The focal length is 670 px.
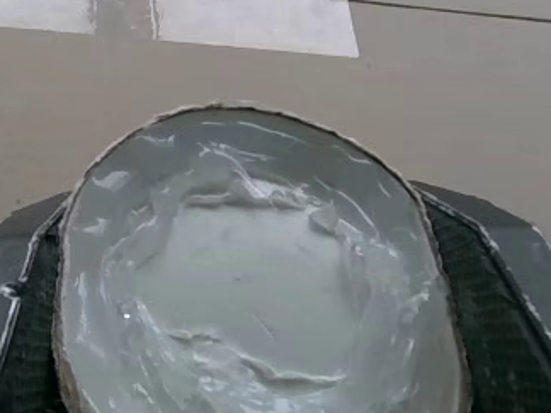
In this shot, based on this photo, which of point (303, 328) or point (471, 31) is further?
point (471, 31)

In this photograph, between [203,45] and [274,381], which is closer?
[274,381]

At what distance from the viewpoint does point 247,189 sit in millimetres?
89

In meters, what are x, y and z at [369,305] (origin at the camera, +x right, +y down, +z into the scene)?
(0.011, 0.011, 0.082)

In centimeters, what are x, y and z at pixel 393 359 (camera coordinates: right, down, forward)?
(1.3, 1.7, 7.8)

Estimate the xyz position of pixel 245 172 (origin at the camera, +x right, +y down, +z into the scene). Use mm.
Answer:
(-4, -5, 90)

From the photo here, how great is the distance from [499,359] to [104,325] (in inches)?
1.63

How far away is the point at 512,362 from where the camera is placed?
0.072m

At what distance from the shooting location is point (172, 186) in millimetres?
87

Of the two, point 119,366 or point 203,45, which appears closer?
point 119,366

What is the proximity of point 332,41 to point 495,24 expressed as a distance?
57mm

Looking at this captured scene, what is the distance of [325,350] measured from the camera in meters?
0.079

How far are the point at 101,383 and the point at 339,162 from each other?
0.139 feet

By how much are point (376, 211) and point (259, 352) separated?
24 mm

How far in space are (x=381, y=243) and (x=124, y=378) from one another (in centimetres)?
3.5

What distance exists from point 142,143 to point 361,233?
30 mm

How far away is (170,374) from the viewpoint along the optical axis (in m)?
0.074

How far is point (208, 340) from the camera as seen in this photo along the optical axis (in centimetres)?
7.8

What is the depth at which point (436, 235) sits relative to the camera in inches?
3.57

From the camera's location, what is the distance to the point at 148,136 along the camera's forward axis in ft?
0.286

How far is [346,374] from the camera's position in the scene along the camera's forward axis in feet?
0.254
